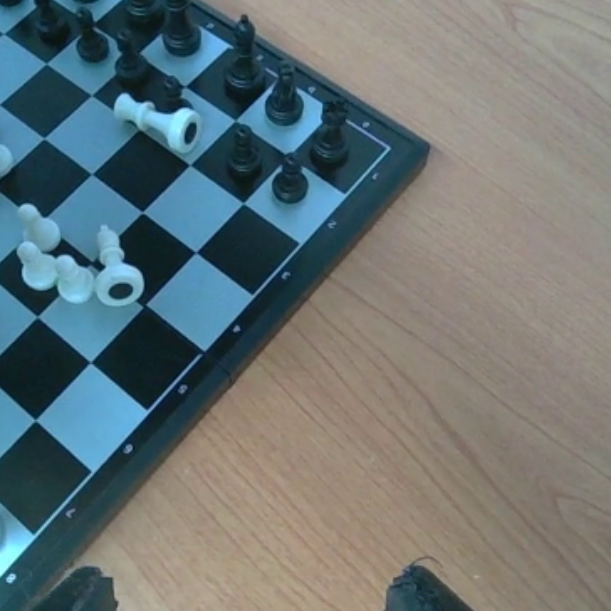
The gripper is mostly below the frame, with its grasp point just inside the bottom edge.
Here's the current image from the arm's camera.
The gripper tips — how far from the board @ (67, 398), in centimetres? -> The gap between the jaw tips and the board is about 18.3cm.
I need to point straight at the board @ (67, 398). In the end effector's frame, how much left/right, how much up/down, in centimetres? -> Aligning the claw with the board @ (67, 398) in the end effector's frame takes 7.4cm to the left and 5.3cm down.
